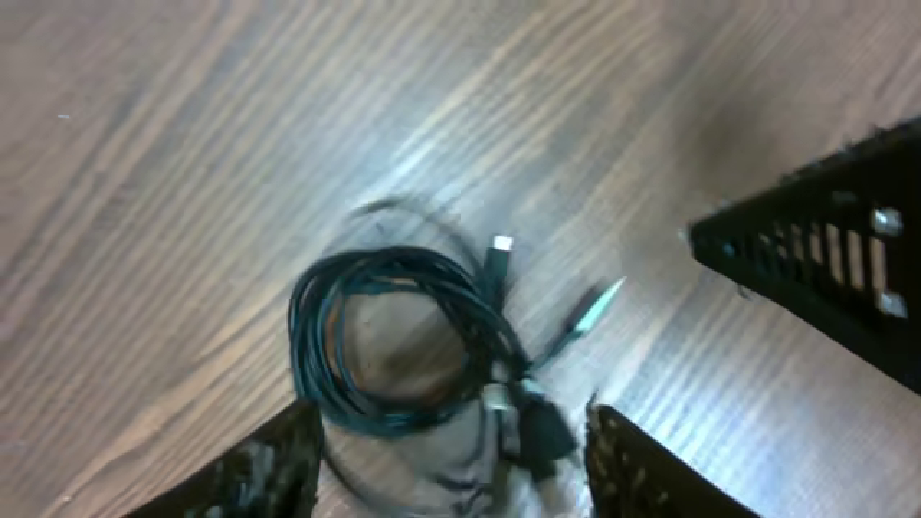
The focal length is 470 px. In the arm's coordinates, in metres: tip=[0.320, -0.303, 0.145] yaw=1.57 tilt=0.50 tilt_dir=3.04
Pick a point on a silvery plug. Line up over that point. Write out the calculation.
Silvery plug: at (501, 255)
Where the gripper would land: (444, 336)
Offset right in the picture ≈ 0.030 m
Offset up in the picture ≈ 0.043 m
Picture right, in the arm's axes = (cos(yaw), sin(yaw)) = (cos(1.57), sin(1.57)) = (0.001, 1.000)
Picture up, in the arm's axes = (-sin(yaw), cos(yaw)) = (-1.000, 0.001)
Move = offset right · picture right + offset up · picture up = 0.030 · (0.001, 1.000) + 0.043 · (-1.000, 0.001) = (-0.043, 0.030) m
Goal = tip + move = (0.320, -0.303) + (-0.043, 0.030) = (0.277, -0.273) m
Distance to move = √((-0.043)² + 0.030²) = 0.052 m
Already lined up (within 0.02 m)? 0.052 ≥ 0.02, so no
